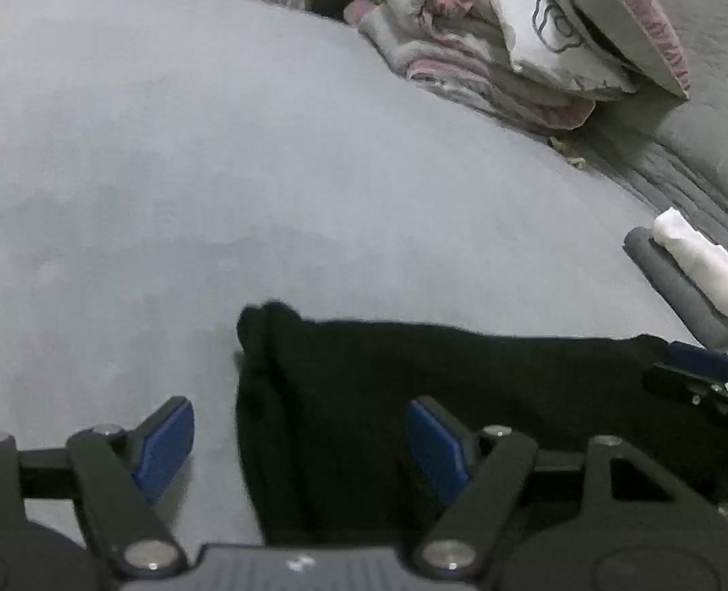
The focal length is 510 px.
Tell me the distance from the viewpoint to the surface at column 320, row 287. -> about 10.8 in
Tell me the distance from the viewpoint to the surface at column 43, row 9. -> about 20.3 in
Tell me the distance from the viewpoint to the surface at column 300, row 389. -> about 7.1 in
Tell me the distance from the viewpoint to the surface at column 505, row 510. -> about 2.9 in
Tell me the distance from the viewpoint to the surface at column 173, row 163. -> about 12.4 in
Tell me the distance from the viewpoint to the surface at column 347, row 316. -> about 10.4 in
